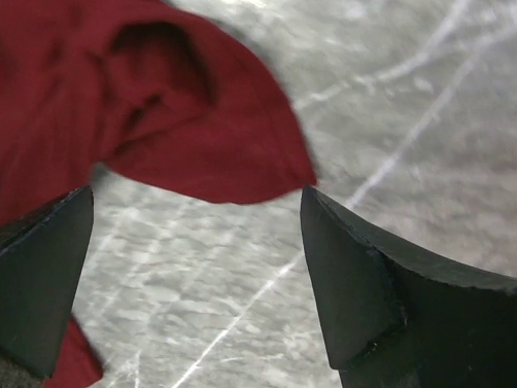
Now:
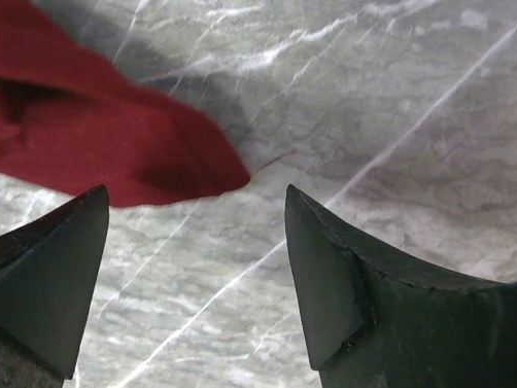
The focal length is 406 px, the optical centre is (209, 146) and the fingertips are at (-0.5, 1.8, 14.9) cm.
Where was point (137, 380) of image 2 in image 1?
[188, 382]
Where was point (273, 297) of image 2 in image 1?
[301, 297]
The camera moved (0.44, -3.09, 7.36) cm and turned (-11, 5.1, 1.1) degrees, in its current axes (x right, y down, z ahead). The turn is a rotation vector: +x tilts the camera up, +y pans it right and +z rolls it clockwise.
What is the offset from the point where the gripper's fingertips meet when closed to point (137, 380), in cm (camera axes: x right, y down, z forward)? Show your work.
In image 1: (188, 382)
Lens distortion: small
Without the rotation = (188, 382) rotated by (11, -5.1, -1.1) degrees = (158, 289)
Disparity in y = 289 - 380 = -91 px
Pixels from centre = 289 - 146 = 143 px
Depth = (focal length * move down - pixels from centre * move ahead) / disparity = (406 * (-3.09) - 143 * 7.36) / (-91) = (-1254.54 - 1052.48) / (-91) = -2307.02 / (-91) = 25.4 cm
Right of the camera ≈ -4.5 cm
Down from the camera ≈ 14.9 cm
Offset = (right, down, depth) - fingertips = (-4.5, 14.9, 25.4) - (-0.5, 1.8, 14.9) = (-4.0, 13.1, 10.5) cm
Between the fingers? no
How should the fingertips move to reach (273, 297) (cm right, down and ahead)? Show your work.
In image 1: (301, 297)
Lens distortion: small
Without the rotation = (301, 297) rotated by (11, -5.1, -1.1) degrees = (262, 210)
Disparity in y = 210 - 297 = -87 px
Pixels from centre = 210 - 146 = 64 px
Depth = (focal length * move down - pixels from centre * move ahead) / disparity = (406 * (-3.09) - 64 * 7.36) / (-87) = (-1254.54 - 471.04) / (-87) = -1725.58 / (-87) = 19.8 cm
Right of the camera ≈ 3.2 cm
Down from the camera ≈ 7.5 cm
Offset = (right, down, depth) - fingertips = (3.2, 7.5, 19.8) - (-0.5, 1.8, 14.9) = (3.7, 5.7, 4.9) cm
Between the fingers? no
